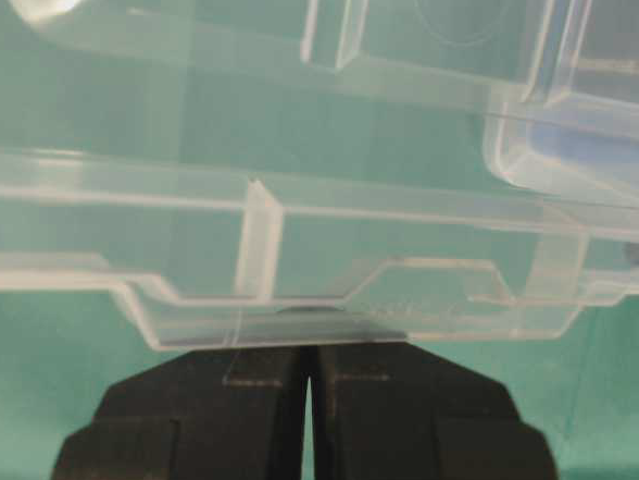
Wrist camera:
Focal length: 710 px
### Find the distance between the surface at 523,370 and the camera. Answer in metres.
About 0.41 m

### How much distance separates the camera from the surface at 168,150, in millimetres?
About 319 mm

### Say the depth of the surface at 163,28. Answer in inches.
About 12 in

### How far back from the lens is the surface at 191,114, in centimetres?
About 32 cm

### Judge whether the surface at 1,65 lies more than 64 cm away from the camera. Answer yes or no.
No

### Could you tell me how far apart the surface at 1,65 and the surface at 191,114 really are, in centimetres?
About 8 cm

